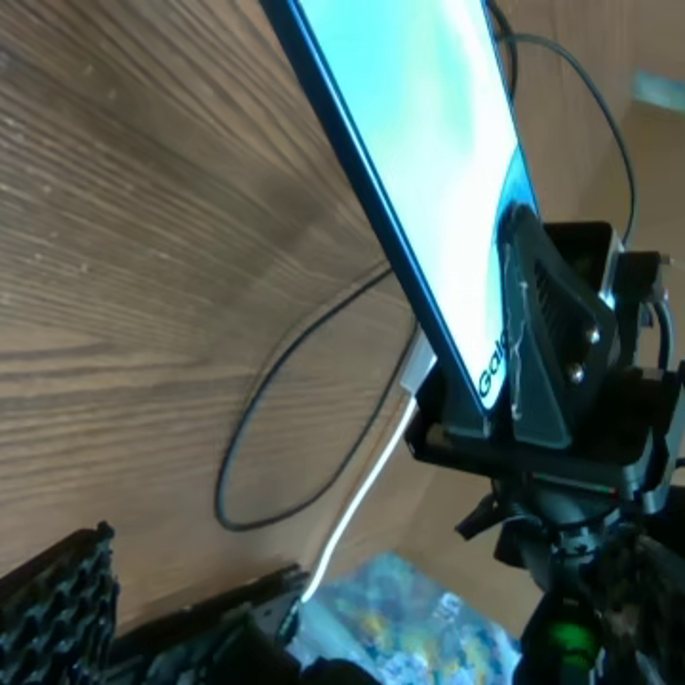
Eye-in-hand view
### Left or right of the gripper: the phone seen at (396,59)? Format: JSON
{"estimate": "right"}

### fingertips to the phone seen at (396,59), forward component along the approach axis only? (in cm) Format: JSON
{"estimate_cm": 8.3}

